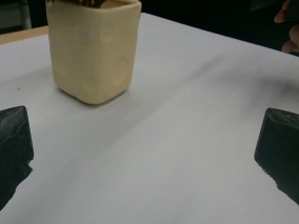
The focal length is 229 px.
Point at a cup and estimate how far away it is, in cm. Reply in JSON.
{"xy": [93, 47], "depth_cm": 22.5}
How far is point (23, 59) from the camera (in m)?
0.357
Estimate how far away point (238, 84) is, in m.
0.368
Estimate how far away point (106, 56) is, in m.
0.236
